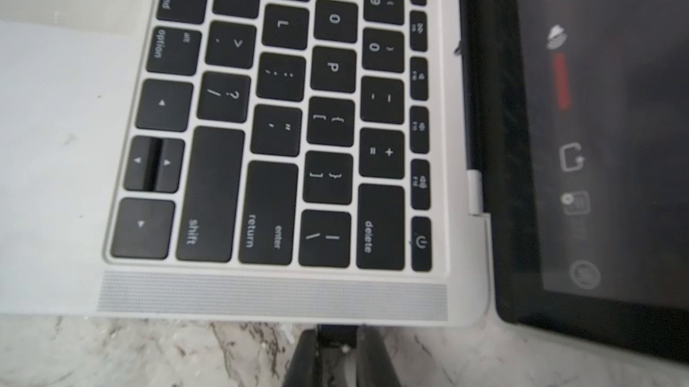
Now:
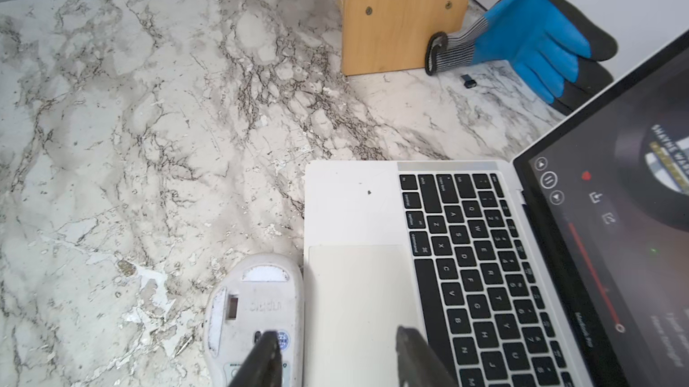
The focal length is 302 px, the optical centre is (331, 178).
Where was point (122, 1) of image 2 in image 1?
out of view
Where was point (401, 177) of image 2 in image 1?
out of view
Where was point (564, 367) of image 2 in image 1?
out of view
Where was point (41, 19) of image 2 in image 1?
out of view
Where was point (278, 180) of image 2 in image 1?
out of view
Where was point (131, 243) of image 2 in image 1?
out of view
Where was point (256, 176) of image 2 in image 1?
out of view
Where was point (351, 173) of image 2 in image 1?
out of view
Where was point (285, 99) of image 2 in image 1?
out of view
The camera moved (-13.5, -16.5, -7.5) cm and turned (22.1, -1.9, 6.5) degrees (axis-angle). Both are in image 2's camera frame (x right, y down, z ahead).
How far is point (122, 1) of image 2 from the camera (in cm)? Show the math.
In image 1: out of view, so can't triangulate
Estimated depth ≈ 44.2 cm
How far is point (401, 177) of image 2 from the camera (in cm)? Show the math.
In image 1: out of view, so can't triangulate
Estimated depth ≈ 30.2 cm
